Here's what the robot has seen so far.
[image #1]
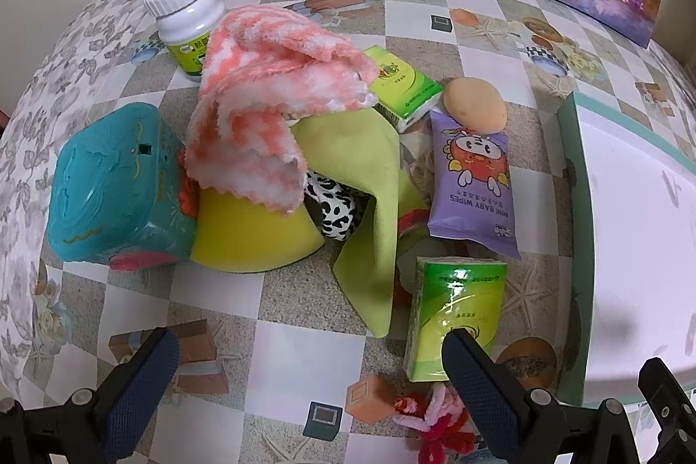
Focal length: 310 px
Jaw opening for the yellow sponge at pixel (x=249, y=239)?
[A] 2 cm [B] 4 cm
[B] 4 cm

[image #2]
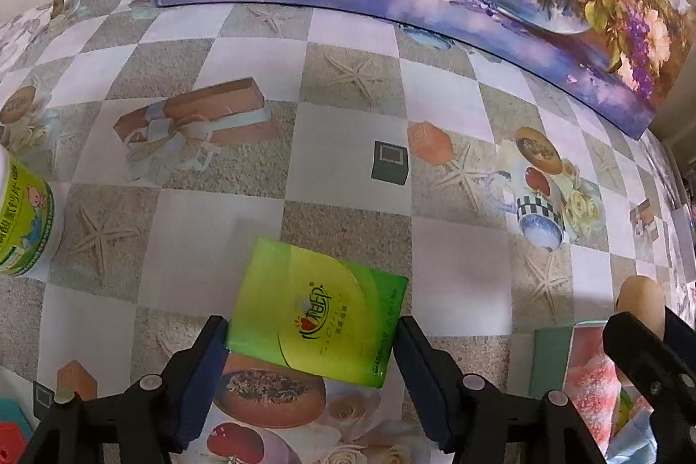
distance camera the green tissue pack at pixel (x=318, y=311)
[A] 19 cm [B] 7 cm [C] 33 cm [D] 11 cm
[D] 11 cm

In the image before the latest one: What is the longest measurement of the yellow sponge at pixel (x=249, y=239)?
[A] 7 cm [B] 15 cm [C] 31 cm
[A] 7 cm

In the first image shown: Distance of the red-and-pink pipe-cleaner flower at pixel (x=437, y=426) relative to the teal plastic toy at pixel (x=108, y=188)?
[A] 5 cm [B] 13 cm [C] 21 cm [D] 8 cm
[C] 21 cm

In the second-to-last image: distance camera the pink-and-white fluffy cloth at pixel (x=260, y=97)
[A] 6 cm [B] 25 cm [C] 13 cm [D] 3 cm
[C] 13 cm

